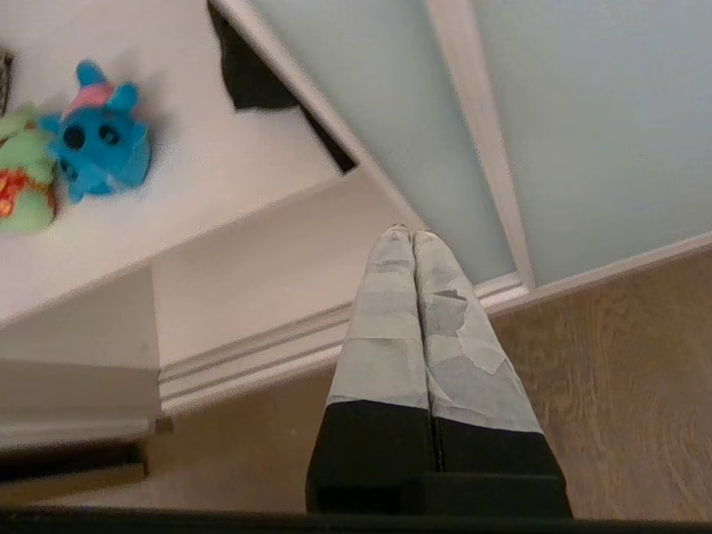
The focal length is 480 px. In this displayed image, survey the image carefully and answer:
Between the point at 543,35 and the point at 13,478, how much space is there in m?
1.134

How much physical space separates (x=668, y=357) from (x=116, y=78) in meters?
1.065

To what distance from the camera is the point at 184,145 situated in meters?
0.644

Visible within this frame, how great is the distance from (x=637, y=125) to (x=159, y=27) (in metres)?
0.677

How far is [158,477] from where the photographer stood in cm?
115.8

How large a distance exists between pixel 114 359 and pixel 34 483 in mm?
266

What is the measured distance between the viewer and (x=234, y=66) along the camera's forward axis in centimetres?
56.5

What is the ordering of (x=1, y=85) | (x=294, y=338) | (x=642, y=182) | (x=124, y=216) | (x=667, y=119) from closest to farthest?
(x=667, y=119) < (x=642, y=182) < (x=124, y=216) < (x=1, y=85) < (x=294, y=338)

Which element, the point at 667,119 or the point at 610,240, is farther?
the point at 610,240

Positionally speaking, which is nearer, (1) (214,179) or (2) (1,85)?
(1) (214,179)

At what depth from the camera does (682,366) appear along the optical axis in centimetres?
85.6

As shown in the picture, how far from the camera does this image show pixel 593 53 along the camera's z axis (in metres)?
0.337

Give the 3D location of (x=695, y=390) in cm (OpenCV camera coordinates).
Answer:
(61.2, 22.3, 83.8)

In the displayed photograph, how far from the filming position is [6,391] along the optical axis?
2.678 ft

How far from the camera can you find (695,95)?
0.415 meters

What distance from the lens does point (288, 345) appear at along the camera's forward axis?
3.460 ft

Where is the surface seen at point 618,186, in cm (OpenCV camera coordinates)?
(30.5, -9.4, 54.5)

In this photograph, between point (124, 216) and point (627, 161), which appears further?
point (124, 216)

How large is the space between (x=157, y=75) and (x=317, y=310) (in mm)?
549

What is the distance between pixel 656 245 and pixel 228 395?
933mm

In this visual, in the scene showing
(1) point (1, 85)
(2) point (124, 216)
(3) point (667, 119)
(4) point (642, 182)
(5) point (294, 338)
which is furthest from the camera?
(5) point (294, 338)

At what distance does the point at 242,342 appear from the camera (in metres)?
1.093

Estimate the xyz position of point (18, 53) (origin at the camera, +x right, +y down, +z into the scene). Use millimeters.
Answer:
(-581, -367, 821)
